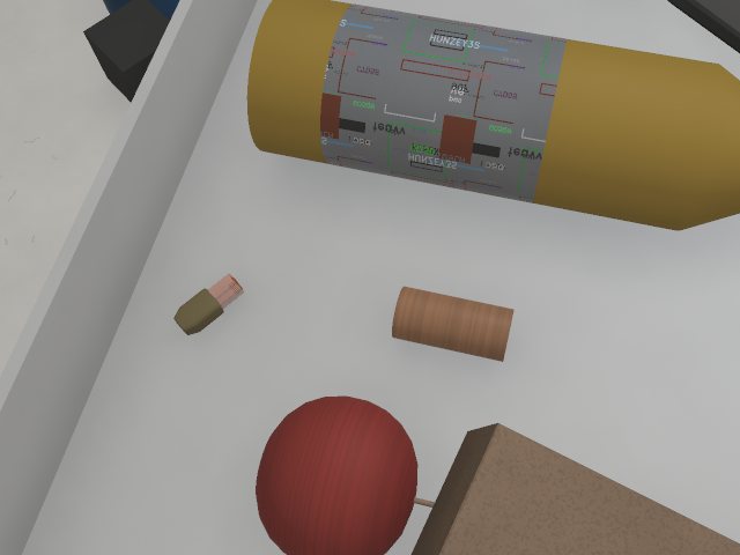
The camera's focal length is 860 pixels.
Range to the cylinder at (452,323)? Round it. Write numbers in words. Answer: forty-three centimetres
Okay, the spot at pixel (318,497) versus the spot at pixel (665,502): which one's closer to the camera? Answer: the spot at pixel (318,497)
Estimate depth: the plug at (207,305). Round it. Write numbers in words. Answer: forty-six centimetres
Which is at less depth: the spot at pixel (405,0) or the spot at pixel (57,487)? Answer: the spot at pixel (57,487)
How far from the camera would you say the bottle at (530,117) is? Round it. Write numbers in words. Answer: forty-two centimetres
